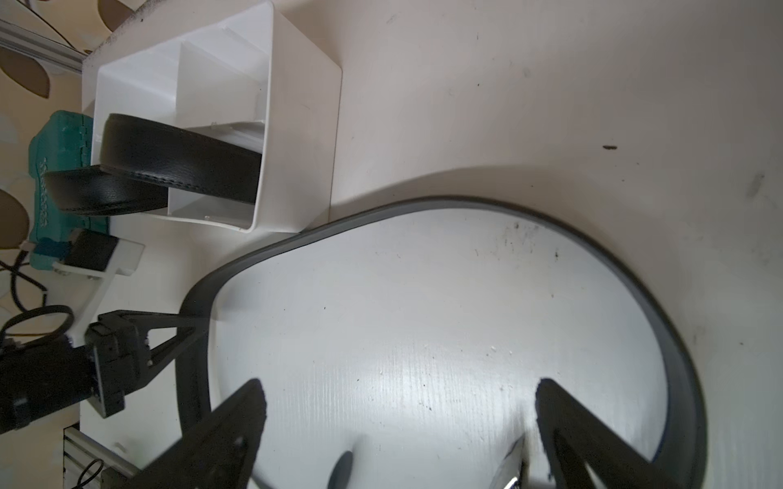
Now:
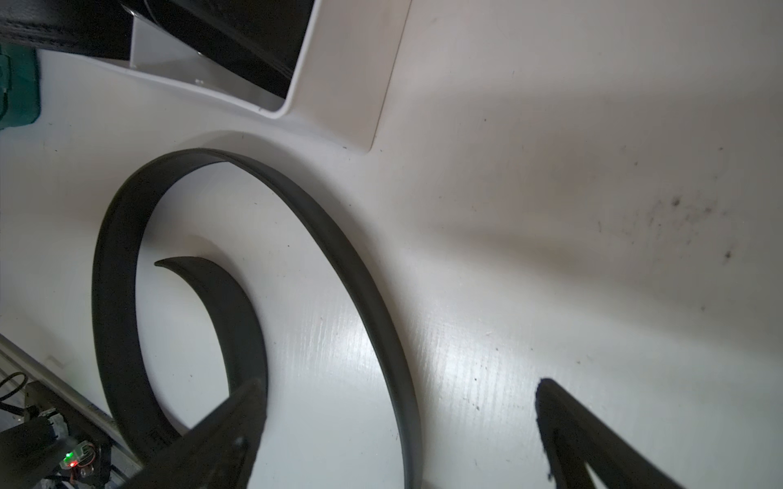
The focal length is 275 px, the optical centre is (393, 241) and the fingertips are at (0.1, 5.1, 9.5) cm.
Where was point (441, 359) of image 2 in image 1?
[399, 374]
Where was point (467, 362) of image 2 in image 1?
[416, 373]
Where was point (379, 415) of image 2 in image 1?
[364, 433]
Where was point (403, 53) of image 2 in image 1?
[338, 162]
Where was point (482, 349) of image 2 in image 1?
[424, 360]
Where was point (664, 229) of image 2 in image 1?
[515, 245]
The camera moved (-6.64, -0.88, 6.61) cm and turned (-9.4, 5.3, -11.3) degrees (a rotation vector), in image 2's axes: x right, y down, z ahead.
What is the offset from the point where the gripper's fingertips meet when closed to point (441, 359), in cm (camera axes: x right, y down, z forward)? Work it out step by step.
Match in image 1: (399, 374)
Lens distortion: small
Corrected for the turn = (399, 374) rotated by (9.4, -5.3, 11.3) degrees = (354, 319)
Shift in x = 354 - 441 = -87 px
Pixels from centre = 354 - 393 = -39 px
Depth = (focal length * move right - pixels from centre * move ahead) / shift = (275 * (-6.64) - (-39) * 6.61) / (-87) = (-1826 - (-257.79)) / (-87) = -1568.21 / (-87) = 18.0 cm
Right of the camera ~ 3.1 cm
Down from the camera ~ 7.2 cm
From the fingertips = (right, down, depth) - fingertips = (3.1, 7.2, 18.0) - (0.1, 5.1, 9.5) = (3.0, 2.1, 8.5) cm
Between the fingers? no
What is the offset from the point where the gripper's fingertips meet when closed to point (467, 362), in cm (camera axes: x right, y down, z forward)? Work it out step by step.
Match in image 1: (416, 373)
Lens distortion: small
Corrected for the turn = (416, 373) rotated by (9.4, -5.3, 11.3) degrees = (370, 321)
Shift in x = 370 - 467 = -97 px
Pixels from centre = 370 - 393 = -23 px
Depth = (focal length * move right - pixels from centre * move ahead) / shift = (275 * (-6.64) - (-23) * 6.61) / (-97) = (-1826 - (-152.03)) / (-97) = -1673.97 / (-97) = 17.3 cm
Right of the camera ~ 4.6 cm
Down from the camera ~ 7.1 cm
From the fingertips = (right, down, depth) - fingertips = (4.6, 7.1, 17.3) - (0.1, 5.1, 9.5) = (4.5, 2.0, 7.8) cm
Between the fingers? no
